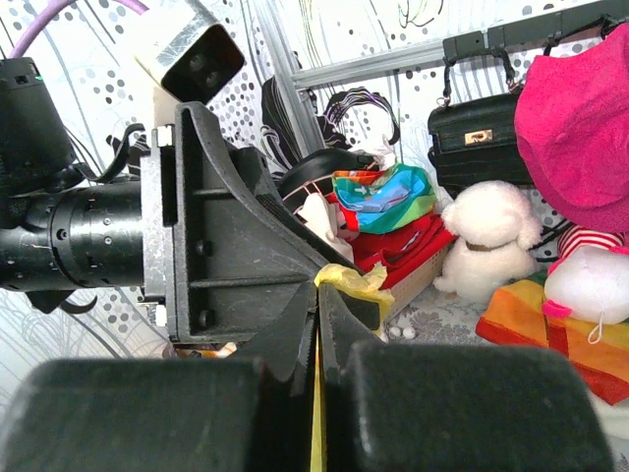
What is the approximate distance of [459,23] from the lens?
0.585 meters

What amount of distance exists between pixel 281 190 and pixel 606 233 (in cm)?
58.0

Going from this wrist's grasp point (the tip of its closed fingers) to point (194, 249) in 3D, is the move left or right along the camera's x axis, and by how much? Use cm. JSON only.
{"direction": "left", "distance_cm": 5.1}

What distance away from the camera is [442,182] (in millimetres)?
698

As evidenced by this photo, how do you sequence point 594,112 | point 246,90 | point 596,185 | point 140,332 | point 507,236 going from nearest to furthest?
point 594,112, point 596,185, point 507,236, point 140,332, point 246,90

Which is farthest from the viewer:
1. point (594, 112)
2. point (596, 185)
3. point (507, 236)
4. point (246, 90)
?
point (246, 90)

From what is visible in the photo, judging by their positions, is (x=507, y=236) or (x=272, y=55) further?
(x=272, y=55)

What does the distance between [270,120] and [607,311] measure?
2.330ft

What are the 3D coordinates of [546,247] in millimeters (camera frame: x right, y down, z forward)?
(428, 11, 701)

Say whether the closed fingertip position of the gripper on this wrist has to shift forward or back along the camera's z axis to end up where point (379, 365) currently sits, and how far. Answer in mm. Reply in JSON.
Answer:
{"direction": "back", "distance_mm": 116}

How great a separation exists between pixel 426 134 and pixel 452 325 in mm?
364

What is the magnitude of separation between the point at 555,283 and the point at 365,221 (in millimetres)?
317

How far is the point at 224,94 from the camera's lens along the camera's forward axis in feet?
2.515

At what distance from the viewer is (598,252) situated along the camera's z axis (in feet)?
1.784

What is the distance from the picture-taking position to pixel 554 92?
0.440 metres

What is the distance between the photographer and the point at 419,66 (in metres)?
0.668

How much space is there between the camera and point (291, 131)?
912 mm

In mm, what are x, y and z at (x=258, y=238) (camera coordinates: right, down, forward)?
(-24, -1, 162)

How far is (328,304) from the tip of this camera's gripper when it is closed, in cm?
3.3

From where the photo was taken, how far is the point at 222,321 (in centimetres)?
15.8

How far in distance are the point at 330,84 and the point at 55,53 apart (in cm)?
48.9

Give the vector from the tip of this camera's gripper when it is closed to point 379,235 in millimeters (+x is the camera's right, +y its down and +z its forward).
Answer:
(120, -30, 573)

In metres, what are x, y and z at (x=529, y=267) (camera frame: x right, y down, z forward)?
(0.361, 0.045, 0.642)

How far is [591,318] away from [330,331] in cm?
56.8

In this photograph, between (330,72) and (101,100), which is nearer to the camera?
(101,100)

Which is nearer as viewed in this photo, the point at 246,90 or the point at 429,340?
the point at 429,340

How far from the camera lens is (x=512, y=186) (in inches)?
23.37
